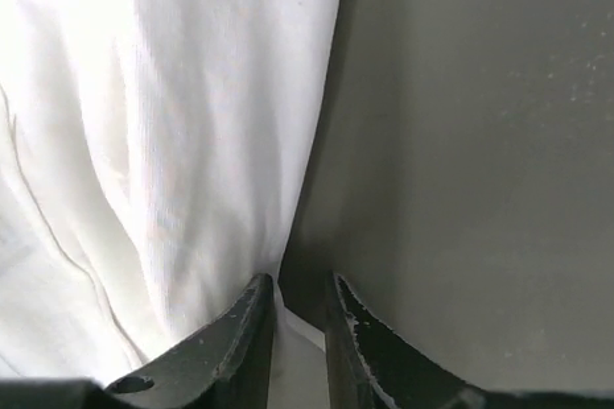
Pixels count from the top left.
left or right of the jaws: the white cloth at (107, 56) left
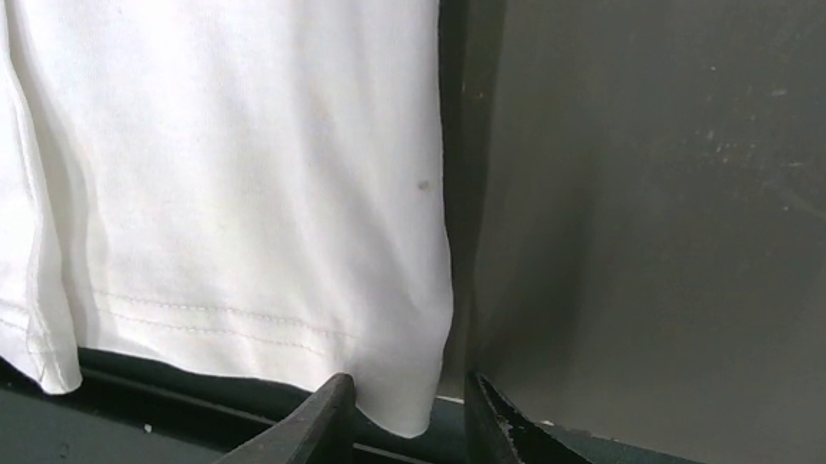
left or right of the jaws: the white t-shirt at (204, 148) left
